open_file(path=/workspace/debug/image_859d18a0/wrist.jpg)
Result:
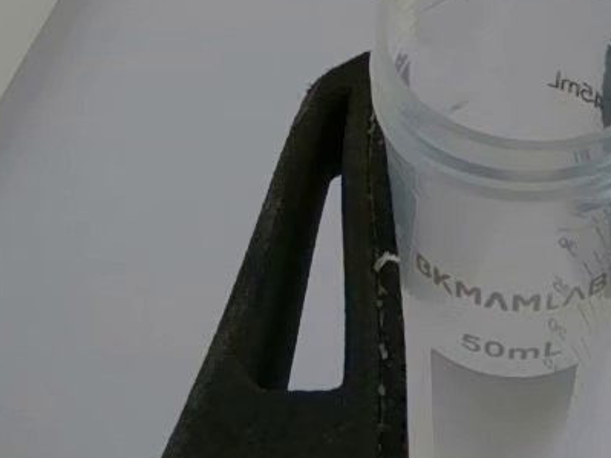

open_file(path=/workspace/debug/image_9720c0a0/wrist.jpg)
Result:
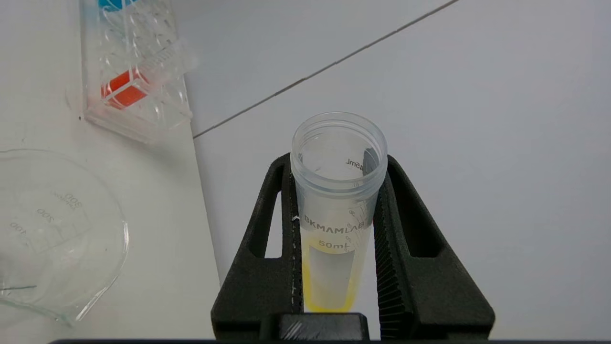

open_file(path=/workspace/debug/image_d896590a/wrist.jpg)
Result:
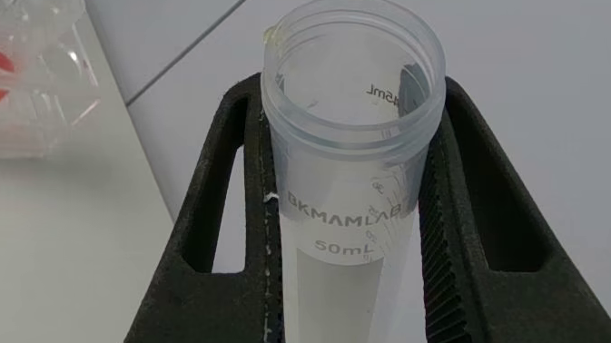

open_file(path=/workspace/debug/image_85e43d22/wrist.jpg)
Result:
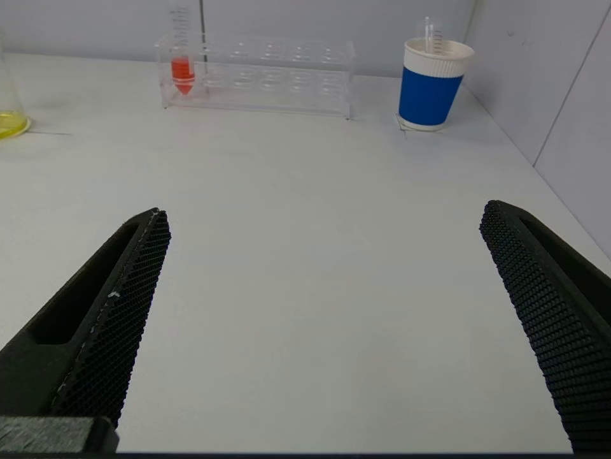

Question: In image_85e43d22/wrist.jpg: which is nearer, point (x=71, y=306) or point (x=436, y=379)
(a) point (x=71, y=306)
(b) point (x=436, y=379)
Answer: a

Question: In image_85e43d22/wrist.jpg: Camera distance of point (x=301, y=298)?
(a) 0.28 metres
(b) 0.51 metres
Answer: a

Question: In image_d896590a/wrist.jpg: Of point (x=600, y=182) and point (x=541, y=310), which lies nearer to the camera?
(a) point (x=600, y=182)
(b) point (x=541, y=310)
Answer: b

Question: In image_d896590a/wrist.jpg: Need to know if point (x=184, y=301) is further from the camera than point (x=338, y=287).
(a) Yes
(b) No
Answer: b

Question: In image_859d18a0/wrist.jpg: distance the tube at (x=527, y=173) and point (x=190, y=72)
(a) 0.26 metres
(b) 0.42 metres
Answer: a

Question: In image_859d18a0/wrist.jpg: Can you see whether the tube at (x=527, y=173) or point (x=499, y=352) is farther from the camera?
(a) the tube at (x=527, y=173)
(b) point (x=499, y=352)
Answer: b

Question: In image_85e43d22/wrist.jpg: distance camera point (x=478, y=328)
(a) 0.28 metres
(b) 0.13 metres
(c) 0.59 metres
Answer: a

